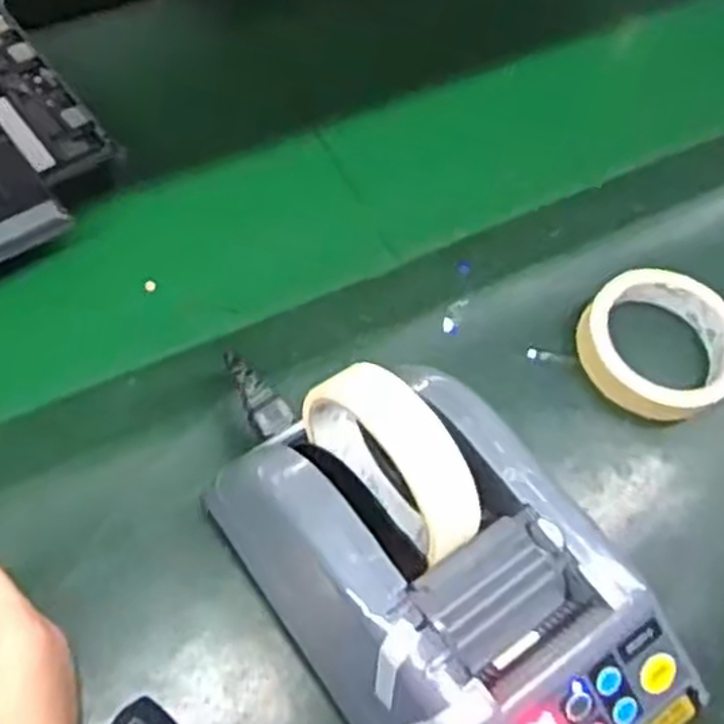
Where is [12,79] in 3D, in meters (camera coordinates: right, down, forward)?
(-0.242, -0.196, 0.592)

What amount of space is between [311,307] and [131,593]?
0.688ft

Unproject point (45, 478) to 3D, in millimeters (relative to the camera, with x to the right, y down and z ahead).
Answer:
(-184, 68, 503)

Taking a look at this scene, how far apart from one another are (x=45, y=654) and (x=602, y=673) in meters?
0.243

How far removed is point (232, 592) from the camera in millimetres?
488

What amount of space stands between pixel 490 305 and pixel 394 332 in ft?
0.214

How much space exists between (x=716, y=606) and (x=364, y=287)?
0.906 ft

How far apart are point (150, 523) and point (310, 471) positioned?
153mm

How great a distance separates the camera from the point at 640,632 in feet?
1.249

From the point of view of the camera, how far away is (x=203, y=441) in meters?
0.525

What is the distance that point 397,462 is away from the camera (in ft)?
1.248

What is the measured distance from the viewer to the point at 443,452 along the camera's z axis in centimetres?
37.4

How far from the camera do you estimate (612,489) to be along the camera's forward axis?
0.568 meters

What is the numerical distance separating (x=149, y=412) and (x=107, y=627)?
12.6 cm

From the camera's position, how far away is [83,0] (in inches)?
26.33

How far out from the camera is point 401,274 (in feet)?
1.947

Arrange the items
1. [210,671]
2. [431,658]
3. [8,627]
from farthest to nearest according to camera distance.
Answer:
[210,671], [8,627], [431,658]

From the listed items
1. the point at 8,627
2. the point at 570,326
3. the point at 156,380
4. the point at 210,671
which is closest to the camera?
the point at 8,627

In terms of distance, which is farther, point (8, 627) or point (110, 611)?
point (110, 611)

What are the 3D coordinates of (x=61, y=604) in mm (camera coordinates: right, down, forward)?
(-166, 134, 478)

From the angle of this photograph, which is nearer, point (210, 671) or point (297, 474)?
point (297, 474)

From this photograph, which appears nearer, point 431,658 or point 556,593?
point 431,658

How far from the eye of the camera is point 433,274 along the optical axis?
599 millimetres
